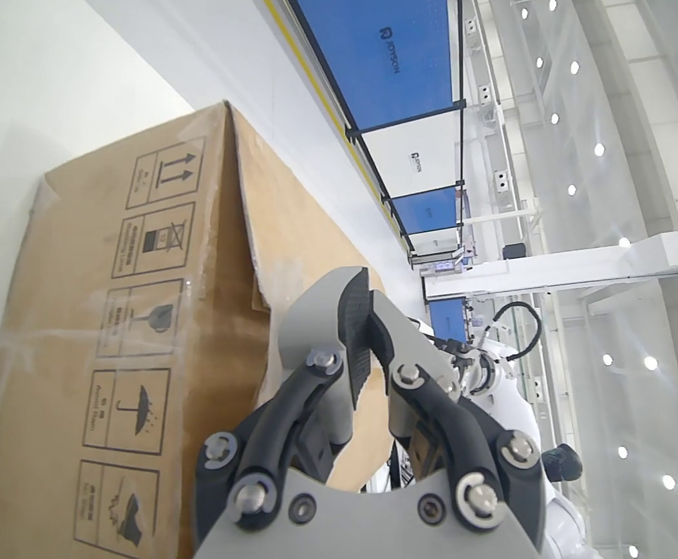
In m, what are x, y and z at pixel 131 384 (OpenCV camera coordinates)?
(-0.088, 0.044, 0.134)

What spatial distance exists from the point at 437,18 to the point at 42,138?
8.412ft

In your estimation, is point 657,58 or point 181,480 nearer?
point 181,480

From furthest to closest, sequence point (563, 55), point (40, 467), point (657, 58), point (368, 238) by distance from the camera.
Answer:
1. point (563, 55)
2. point (657, 58)
3. point (368, 238)
4. point (40, 467)

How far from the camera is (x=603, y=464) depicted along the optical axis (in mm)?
7019

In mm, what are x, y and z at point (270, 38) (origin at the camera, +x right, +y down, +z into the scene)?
(-403, -1390, 1817)

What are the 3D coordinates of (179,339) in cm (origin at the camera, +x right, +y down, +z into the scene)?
(-6.6, 2.5, 13.2)

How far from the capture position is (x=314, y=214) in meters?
0.246

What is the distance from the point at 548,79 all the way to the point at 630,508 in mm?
11596

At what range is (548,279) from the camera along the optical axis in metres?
6.591

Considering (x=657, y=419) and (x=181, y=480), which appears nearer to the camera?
(x=181, y=480)

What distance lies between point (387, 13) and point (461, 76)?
819 millimetres

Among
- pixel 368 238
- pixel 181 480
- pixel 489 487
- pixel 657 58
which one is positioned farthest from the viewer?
pixel 657 58

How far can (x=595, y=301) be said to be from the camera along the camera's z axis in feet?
25.792

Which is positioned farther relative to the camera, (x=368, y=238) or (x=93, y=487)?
(x=368, y=238)

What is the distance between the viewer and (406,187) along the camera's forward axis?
3902 mm

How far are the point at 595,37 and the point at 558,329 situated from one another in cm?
770.3

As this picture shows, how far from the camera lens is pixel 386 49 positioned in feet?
7.290

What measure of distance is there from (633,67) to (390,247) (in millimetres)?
7445

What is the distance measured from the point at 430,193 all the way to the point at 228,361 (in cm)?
427.4

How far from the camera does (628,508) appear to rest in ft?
20.867

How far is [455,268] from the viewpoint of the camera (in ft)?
23.121

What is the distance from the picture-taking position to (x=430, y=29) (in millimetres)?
2061
